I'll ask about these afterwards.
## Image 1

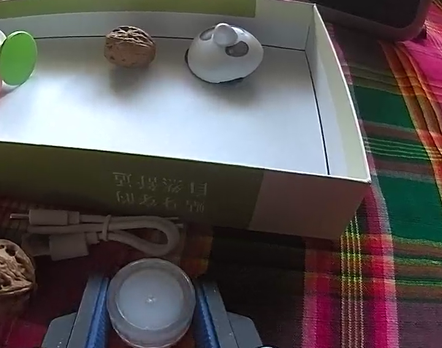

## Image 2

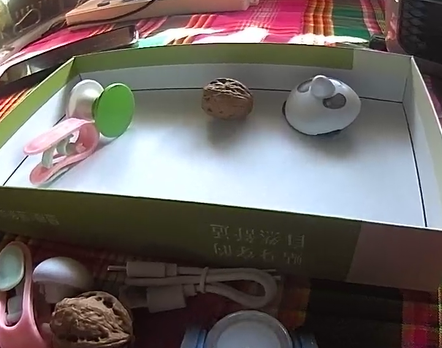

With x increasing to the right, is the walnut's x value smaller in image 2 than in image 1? no
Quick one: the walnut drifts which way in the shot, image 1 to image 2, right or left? right
